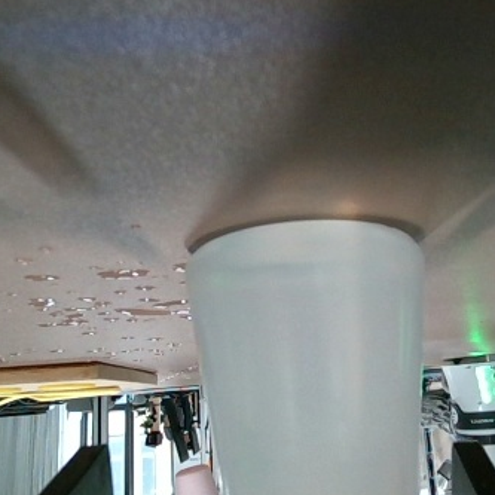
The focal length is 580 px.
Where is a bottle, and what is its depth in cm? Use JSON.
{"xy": [311, 402], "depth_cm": 14.0}
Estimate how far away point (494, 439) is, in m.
1.23
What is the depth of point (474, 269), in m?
0.23
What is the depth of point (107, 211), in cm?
12.8
